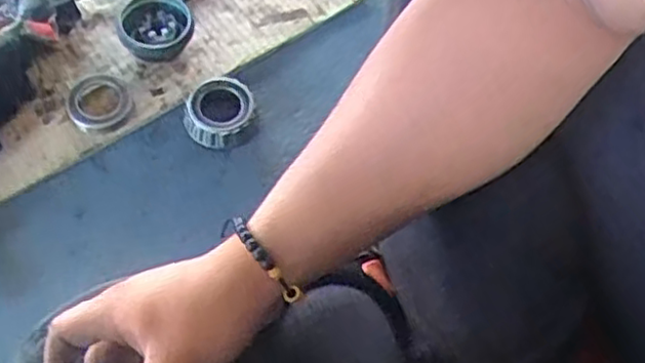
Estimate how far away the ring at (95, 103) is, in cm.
68.9
